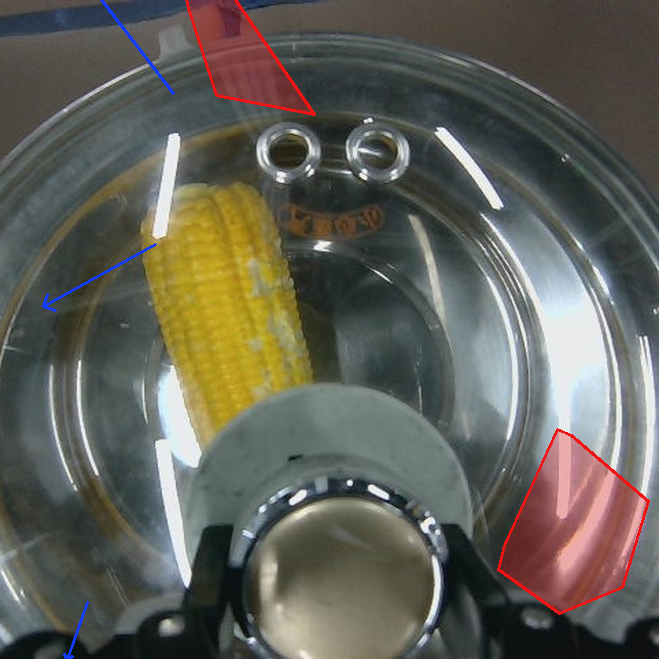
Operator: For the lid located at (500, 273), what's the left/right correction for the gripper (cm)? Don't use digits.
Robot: Seven centimetres right.
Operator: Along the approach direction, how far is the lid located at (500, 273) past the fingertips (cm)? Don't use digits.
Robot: Eight centimetres.
